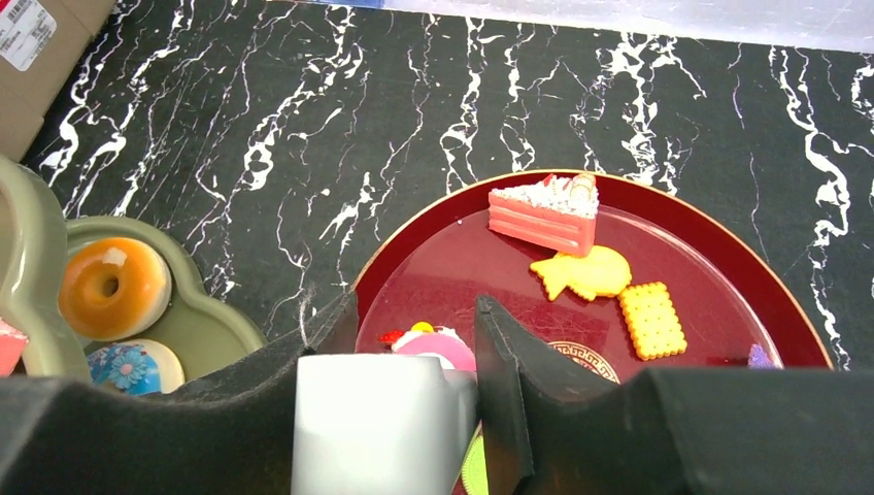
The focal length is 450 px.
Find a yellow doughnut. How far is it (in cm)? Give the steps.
Location: (116, 286)
Opposite edges: (105, 341), (126, 238)
Size in the image = √((126 − 105)² + (341 − 238)²) = 105 px
Actual size ≈ 6.7 cm
Depth = focal length × actual size / size in the image = 450 × 6.7 / 105 = 28.7 cm
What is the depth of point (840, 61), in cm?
37.0
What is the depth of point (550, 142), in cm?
35.3
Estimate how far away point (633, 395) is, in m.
0.040
